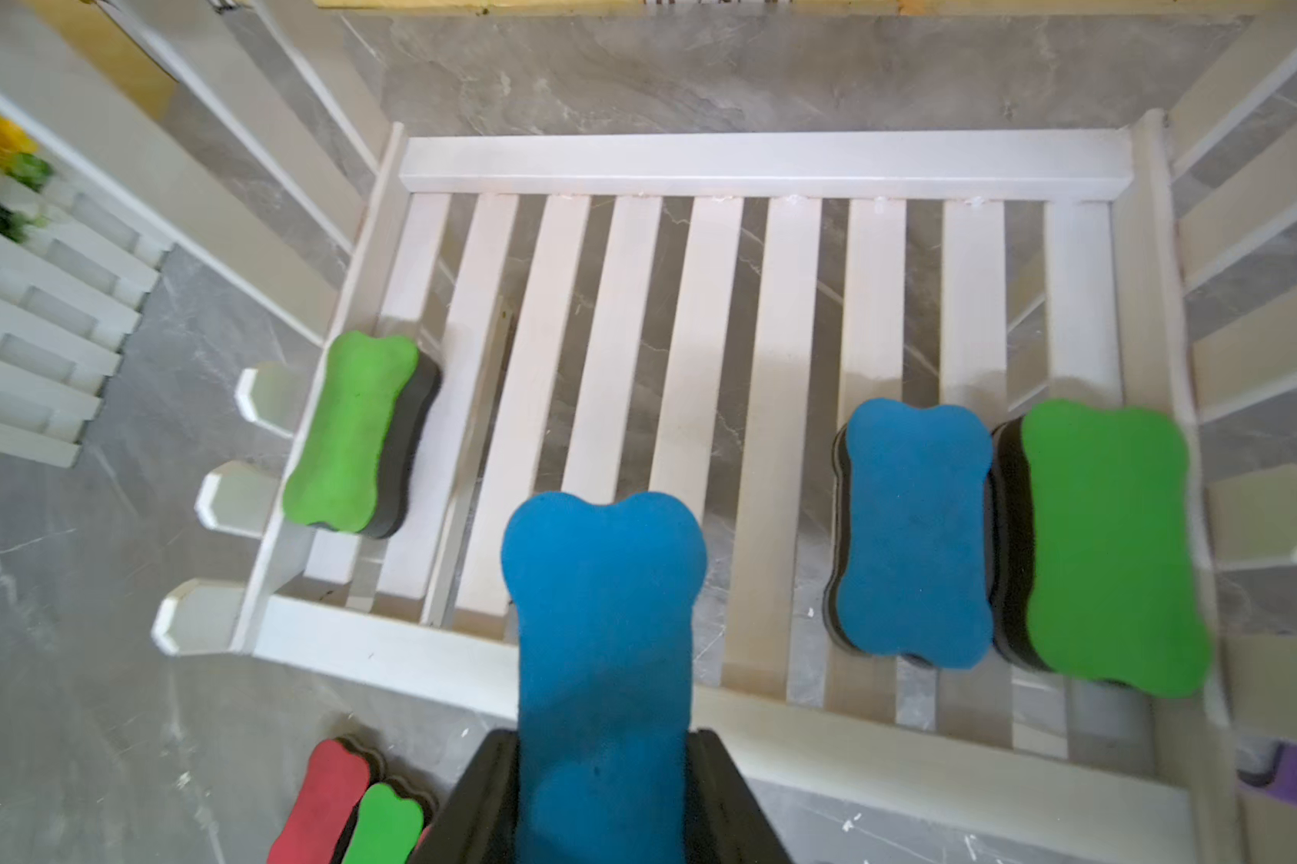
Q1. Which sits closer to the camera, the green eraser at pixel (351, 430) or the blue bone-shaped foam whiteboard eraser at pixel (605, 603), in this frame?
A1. The closer one is the blue bone-shaped foam whiteboard eraser.

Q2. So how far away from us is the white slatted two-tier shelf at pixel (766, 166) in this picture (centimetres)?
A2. About 20.2 centimetres.

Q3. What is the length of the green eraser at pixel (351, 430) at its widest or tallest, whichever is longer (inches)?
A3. I'd guess 2.8 inches.

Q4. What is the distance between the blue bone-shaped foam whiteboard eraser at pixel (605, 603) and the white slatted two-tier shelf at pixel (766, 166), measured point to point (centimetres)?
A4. It's about 18.2 centimetres.

